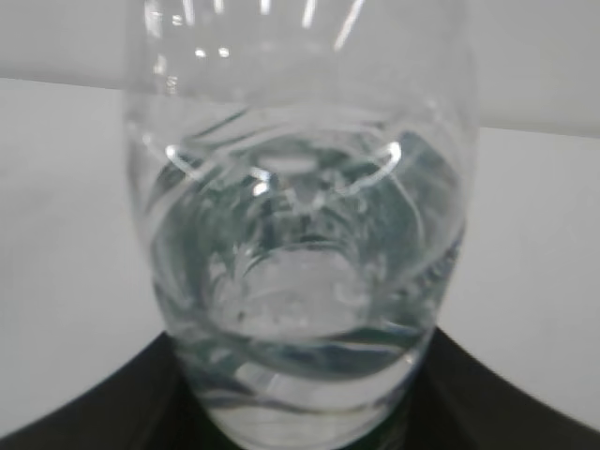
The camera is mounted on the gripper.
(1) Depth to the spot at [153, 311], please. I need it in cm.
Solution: 27.8
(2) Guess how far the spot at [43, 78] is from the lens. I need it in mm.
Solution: 596
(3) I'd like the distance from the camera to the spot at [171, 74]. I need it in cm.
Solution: 42.3
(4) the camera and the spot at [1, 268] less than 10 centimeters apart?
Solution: no
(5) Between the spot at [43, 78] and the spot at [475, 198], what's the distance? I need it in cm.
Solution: 54.8
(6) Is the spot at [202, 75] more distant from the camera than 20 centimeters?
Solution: yes
